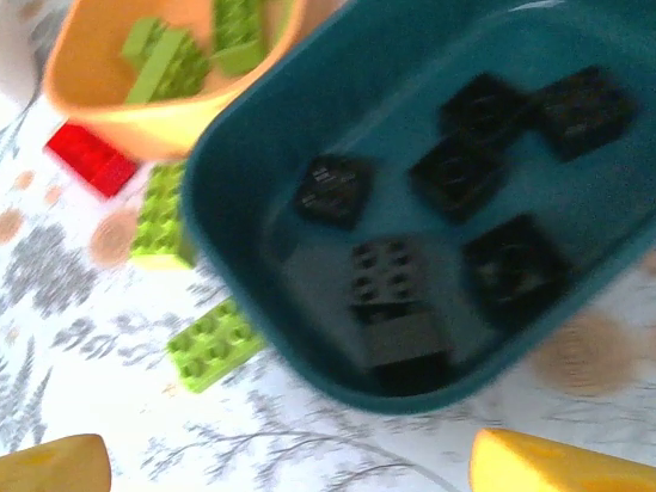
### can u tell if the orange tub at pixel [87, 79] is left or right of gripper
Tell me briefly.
I'm going with left.

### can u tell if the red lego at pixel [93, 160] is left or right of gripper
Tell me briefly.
I'm going with left.

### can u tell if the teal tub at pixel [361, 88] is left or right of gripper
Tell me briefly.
I'm going with right.

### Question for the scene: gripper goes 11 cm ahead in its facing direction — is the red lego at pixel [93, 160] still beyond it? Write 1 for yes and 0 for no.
1

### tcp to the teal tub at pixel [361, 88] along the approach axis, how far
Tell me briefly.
Still 20 cm.

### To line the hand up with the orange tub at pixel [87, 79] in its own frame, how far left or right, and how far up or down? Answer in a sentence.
The gripper should go 13 cm to the left and 6 cm up.

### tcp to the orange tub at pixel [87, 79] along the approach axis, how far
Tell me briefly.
It's 26 cm.

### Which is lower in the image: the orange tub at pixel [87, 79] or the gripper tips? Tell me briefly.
The gripper tips are lower in the image.

